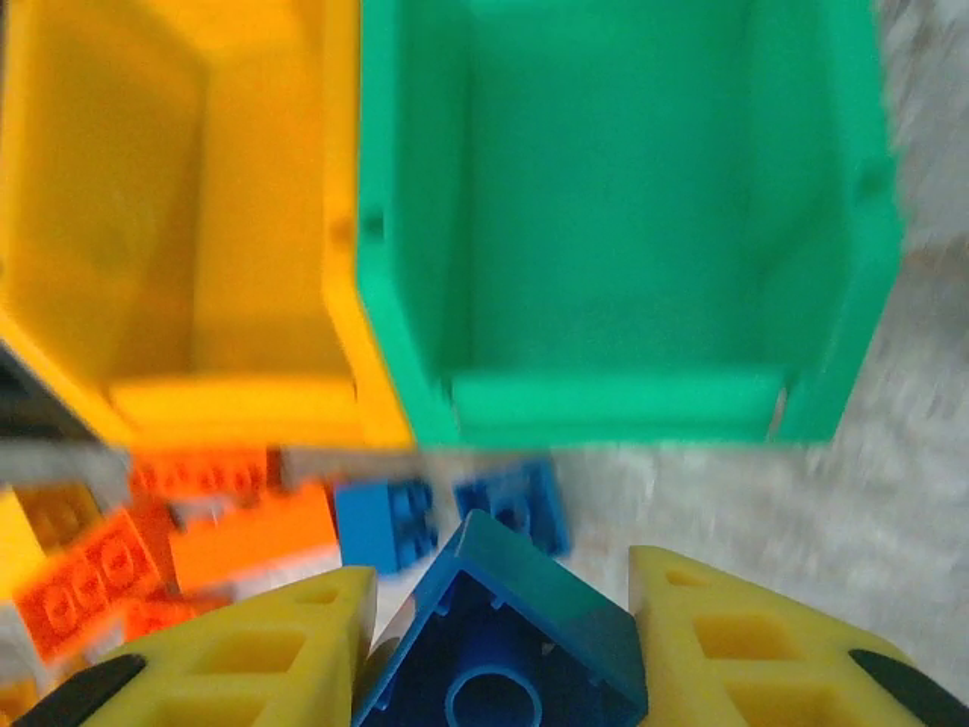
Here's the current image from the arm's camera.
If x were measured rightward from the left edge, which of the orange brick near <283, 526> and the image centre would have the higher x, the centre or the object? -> the centre
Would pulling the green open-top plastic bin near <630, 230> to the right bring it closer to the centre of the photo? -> no
